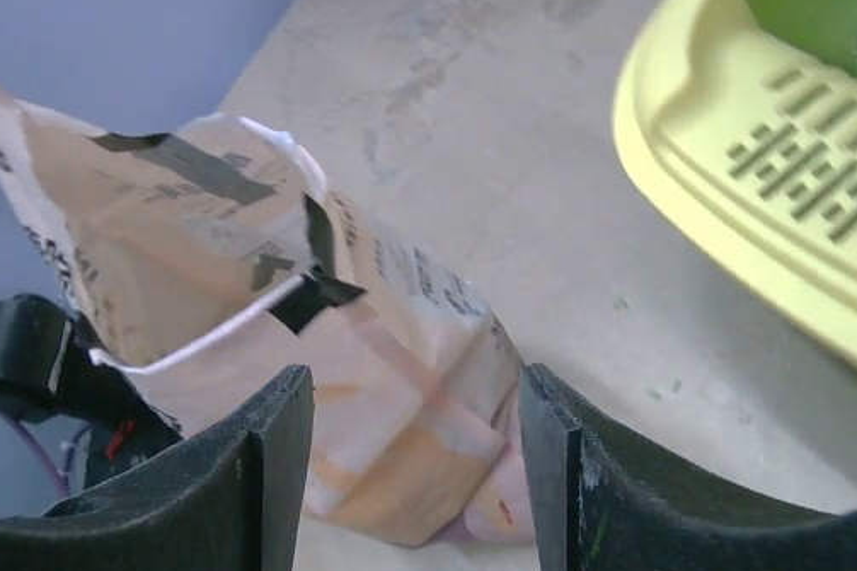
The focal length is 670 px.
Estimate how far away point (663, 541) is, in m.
0.061
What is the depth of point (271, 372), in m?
0.204
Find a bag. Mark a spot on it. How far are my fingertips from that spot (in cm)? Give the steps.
Where the fingertips would meet: at (415, 375), depth ≈ 15.0 cm
Bag: at (210, 259), depth ≈ 21.2 cm
Ahead = object depth − fingertip depth = 21.2 − 15.0 = 6.2 cm
Right of the fingertips ≈ -6.5 cm
Down from the fingertips ≈ -3.0 cm
Distance = √(ahead² + right² + down²) = √(6.2² + (-6.5)² + (-3.0)²) = 9.5 cm
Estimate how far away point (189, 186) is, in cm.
21.2
